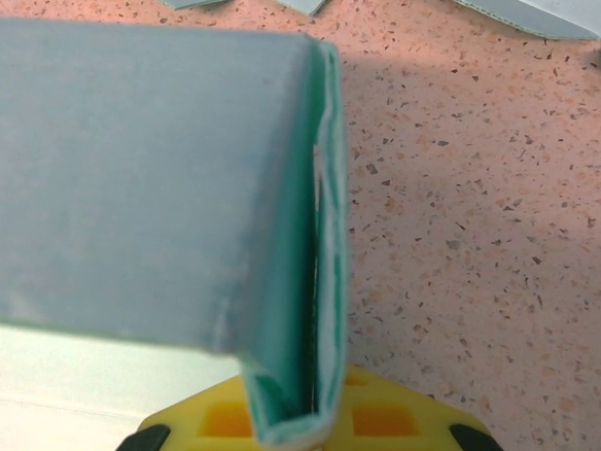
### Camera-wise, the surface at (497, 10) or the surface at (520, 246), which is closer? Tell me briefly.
Closer: the surface at (520, 246)

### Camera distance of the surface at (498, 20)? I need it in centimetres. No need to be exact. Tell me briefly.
I'd say 16 centimetres.

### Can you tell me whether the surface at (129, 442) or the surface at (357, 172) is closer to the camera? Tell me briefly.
The surface at (129, 442) is nearer the lens.

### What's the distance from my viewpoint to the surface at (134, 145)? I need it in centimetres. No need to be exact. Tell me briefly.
Looks like 7 centimetres.

